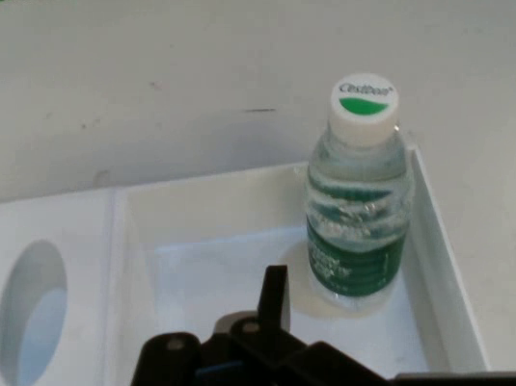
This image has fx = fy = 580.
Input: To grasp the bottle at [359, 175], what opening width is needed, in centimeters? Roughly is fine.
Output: 6 centimeters
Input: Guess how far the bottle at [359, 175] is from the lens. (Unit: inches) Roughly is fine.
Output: 11 inches
